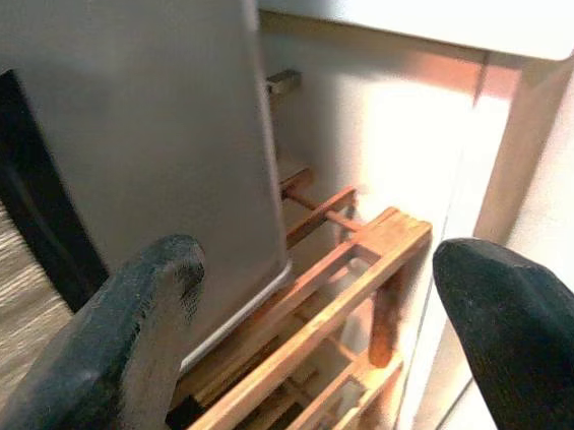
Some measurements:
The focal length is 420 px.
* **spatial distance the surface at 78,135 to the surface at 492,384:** 12.9 centimeters.
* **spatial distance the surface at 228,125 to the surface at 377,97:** 15.7 centimeters.
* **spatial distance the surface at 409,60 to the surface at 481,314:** 21.5 centimeters.
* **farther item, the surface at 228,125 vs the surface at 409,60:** The surface at 409,60.
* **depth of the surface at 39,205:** 12.7 centimeters.
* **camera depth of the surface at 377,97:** 29.6 centimeters.
